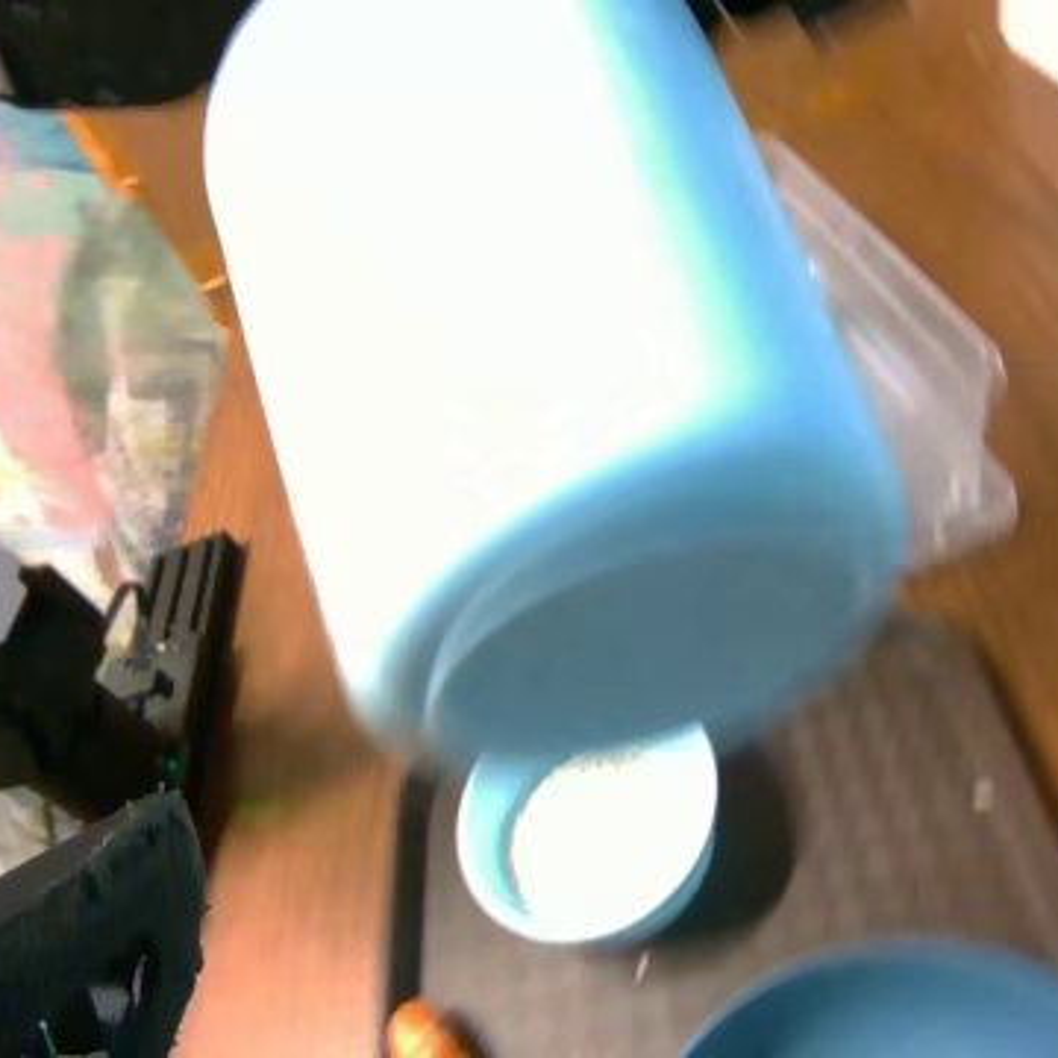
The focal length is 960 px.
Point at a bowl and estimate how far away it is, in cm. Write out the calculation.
Pixel: (583, 827)
Edge pixels: (459, 865), (712, 828)
Apparent size = √((712 − 459)² + (865 − 828)²) = 256 px
Real size ≈ 11.7 cm
Distance = focal length × real size ÷ apparent size = 960 × 11.7 ÷ 256 = 43.9 cm
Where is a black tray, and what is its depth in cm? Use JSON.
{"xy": [883, 821], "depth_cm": 42.5}
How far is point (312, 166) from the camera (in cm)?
11.4
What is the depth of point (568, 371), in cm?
9.2
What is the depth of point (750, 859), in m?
0.43
